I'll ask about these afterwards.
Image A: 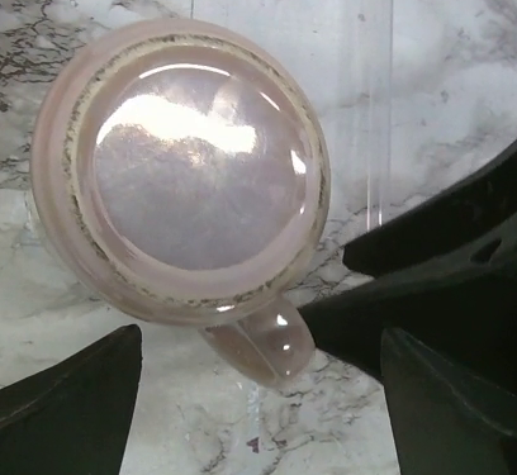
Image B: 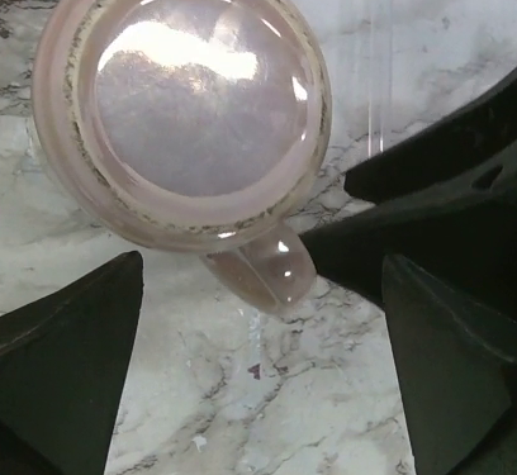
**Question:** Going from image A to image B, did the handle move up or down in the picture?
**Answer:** up

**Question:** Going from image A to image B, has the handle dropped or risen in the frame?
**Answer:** risen

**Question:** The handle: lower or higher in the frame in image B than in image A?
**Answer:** higher

